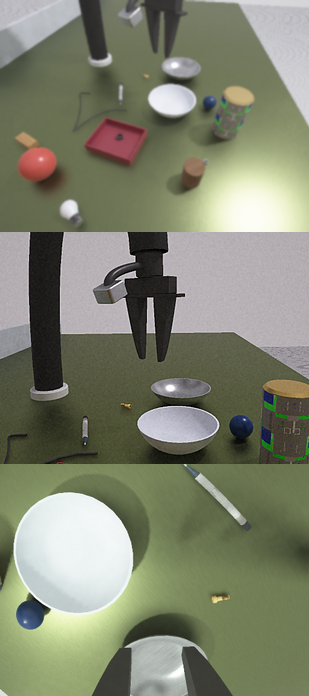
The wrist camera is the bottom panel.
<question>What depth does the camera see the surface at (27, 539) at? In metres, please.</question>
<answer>0.203 m</answer>
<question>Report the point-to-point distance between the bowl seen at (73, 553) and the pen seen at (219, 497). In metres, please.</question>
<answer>0.178 m</answer>
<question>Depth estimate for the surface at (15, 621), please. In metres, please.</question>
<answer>0.274 m</answer>
